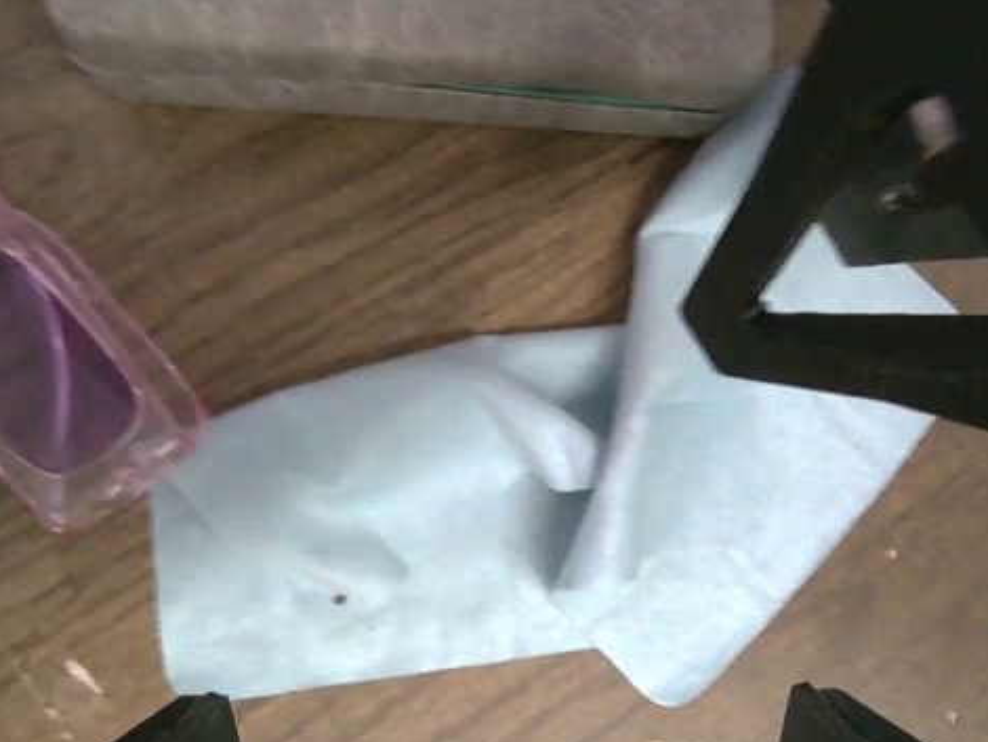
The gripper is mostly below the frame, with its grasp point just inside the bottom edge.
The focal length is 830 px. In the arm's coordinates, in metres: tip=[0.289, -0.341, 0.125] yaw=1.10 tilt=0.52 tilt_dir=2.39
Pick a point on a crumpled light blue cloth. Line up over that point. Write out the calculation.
Crumpled light blue cloth: at (457, 539)
Where the gripper would land: (441, 608)
Error right in the picture ≈ 0.004 m
Error up in the picture ≈ 0.018 m
Picture right, in the arm's axes = (cos(yaw), sin(yaw)) = (cos(1.10), sin(1.10)) = (0.454, 0.891)
Picture up, in the arm's axes = (-sin(yaw), cos(yaw)) = (-0.891, 0.454)
Move = error right × picture right + error up × picture up = 0.004 × (0.454, 0.891) + 0.018 × (-0.891, 0.454) = (-0.014, 0.012) m
Goal = tip + move = (0.289, -0.341) + (-0.014, 0.012) = (0.275, -0.329) m
Length of the move = √((-0.014)² + 0.012²) = 0.018 m
Already lined up (within 0.02 m)? 0.018 < 0.02, so yes
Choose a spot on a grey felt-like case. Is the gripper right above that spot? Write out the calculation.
Grey felt-like case: at (415, 13)
Where the gripper would land: (441, 608)
Error right in the picture ≈ -0.008 m
Error up in the picture ≈ 0.133 m
Picture right, in the arm's axes = (cos(yaw), sin(yaw)) = (cos(1.10), sin(1.10)) = (0.454, 0.891)
Picture up, in the arm's axes = (-sin(yaw), cos(yaw)) = (-0.891, 0.454)
Move = error right × picture right + error up × picture up = -0.008 × (0.454, 0.891) + 0.133 × (-0.891, 0.454) = (-0.122, 0.053) m
Goal = tip + move = (0.289, -0.341) + (-0.122, 0.053) = (0.167, -0.288) m
Length of the move = √((-0.122)² + 0.053²) = 0.133 m
Lined up (within 0.02 m)? 0.133 ≥ 0.02, so no
